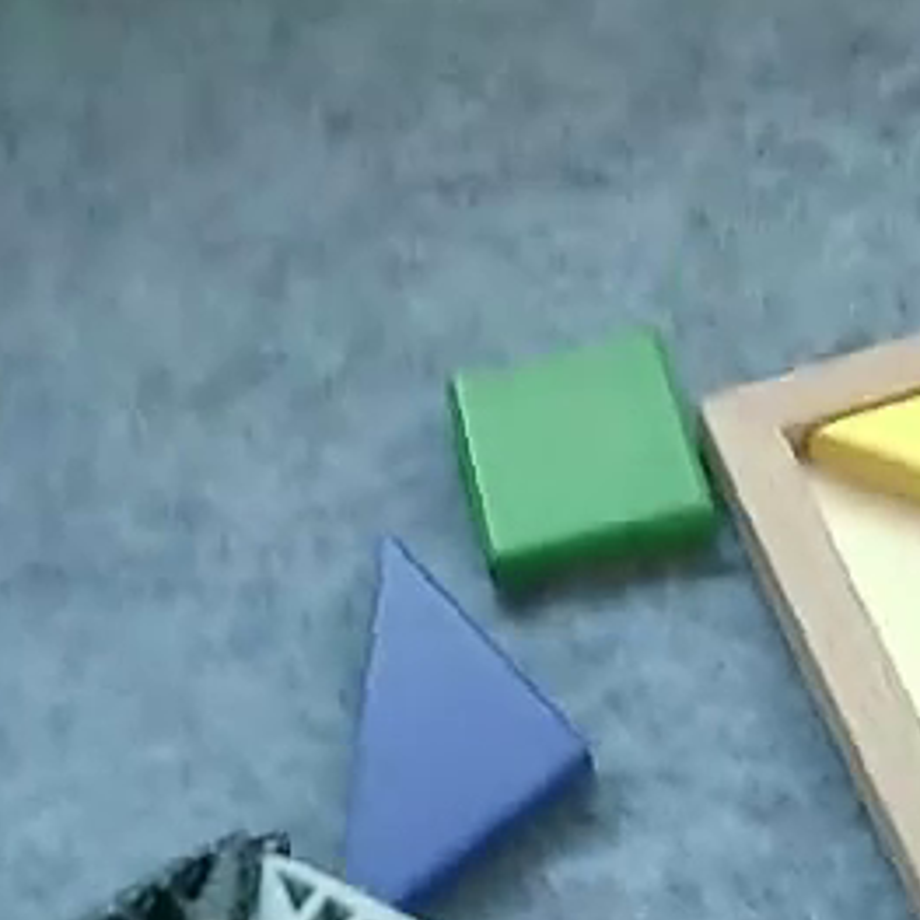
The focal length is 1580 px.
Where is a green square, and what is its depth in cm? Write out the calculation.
Location: (582, 473)
Endpoints: (466, 485), (687, 435)
Apparent span = sqrt((687 - 466)^2 + (485 - 435)^2) = 227 px
Real span ≈ 3.4 cm
Depth = focal length * real span / apparent span = 1580 * 3.4 / 227 = 23.7 cm
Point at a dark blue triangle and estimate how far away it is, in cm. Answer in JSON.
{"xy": [460, 746], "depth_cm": 22.7}
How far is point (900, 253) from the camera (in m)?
0.259
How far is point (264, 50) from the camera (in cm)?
30.5
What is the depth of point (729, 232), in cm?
26.6
